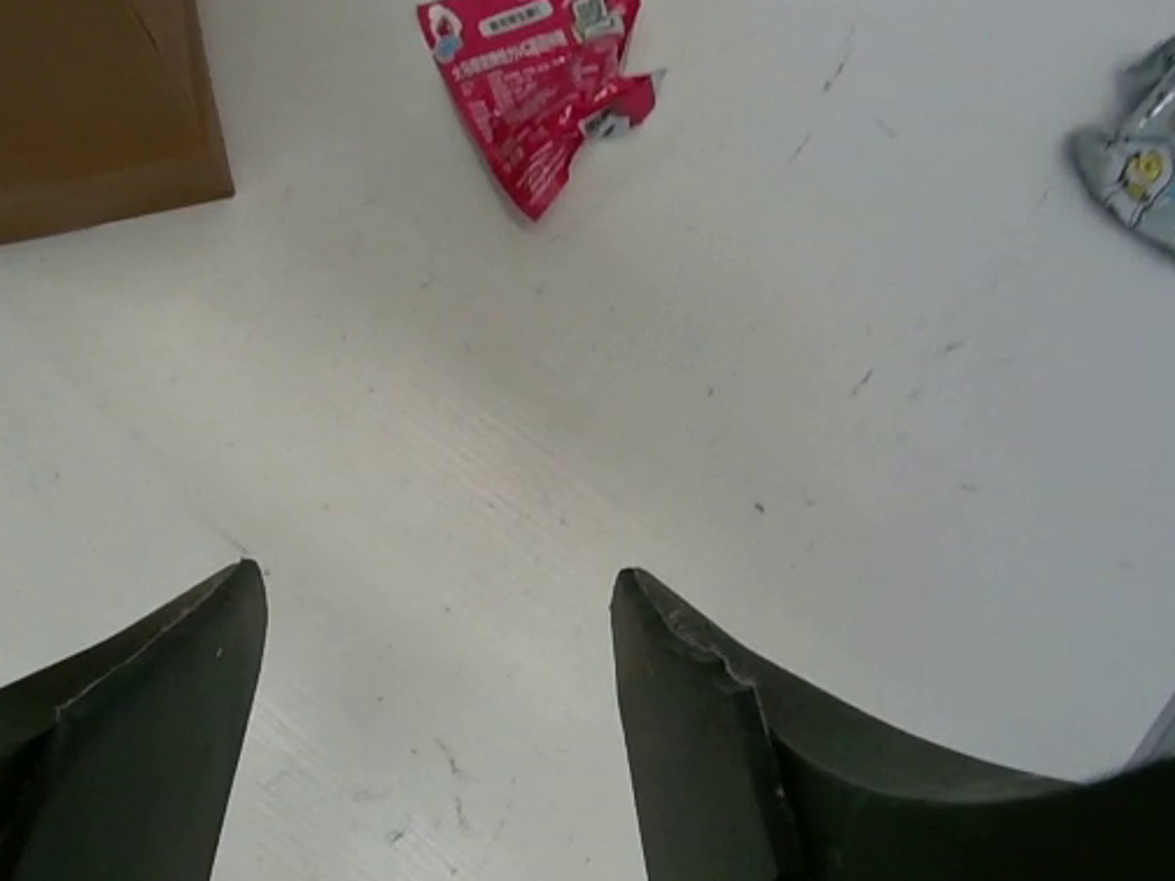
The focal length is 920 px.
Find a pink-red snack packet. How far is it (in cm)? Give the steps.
Position in the image: (530, 43)
Edge pixels: (462, 119), (627, 55)
Size in pixels = √((627 − 462)² + (119 − 55)²) = 177 px
Real size ≈ 7.0 cm
Depth = focal length × real size ÷ size in pixels = 920 × 7.0 ÷ 177 = 36.4 cm
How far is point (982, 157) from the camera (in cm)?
39.1
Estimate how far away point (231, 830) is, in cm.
35.3
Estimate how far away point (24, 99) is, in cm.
26.2
